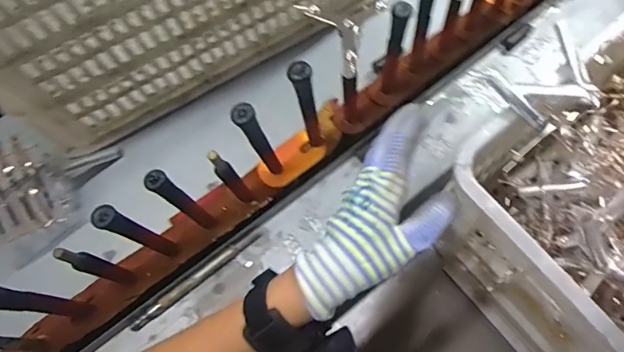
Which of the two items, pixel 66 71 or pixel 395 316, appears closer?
pixel 66 71

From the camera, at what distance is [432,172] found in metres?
0.570

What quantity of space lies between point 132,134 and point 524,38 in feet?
1.784

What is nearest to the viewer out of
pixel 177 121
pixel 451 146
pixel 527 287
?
pixel 527 287

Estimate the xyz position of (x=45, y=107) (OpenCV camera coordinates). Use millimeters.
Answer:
(-306, -79, 556)

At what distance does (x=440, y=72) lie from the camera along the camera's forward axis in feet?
1.977

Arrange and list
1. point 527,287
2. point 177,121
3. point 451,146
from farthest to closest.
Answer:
point 177,121 → point 451,146 → point 527,287

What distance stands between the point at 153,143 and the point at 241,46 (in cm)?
17.6

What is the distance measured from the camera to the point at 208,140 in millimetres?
627

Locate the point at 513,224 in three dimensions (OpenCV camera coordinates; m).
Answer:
(0.184, 0.044, 0.413)

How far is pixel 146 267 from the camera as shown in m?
0.535

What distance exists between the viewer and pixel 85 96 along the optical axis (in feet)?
1.862

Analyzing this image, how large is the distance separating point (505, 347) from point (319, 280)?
1.470 feet

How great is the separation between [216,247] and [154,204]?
0.162 meters

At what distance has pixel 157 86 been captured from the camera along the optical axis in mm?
655

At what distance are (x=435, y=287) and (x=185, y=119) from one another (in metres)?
0.424

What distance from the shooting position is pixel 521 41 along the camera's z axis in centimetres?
61.3

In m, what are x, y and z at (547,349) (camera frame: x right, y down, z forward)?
(0.284, 0.209, 0.544)

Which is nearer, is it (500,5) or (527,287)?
(527,287)

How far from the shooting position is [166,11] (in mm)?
509

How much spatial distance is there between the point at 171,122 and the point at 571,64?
0.490m

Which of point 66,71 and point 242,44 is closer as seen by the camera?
point 66,71

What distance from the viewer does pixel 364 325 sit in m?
0.670
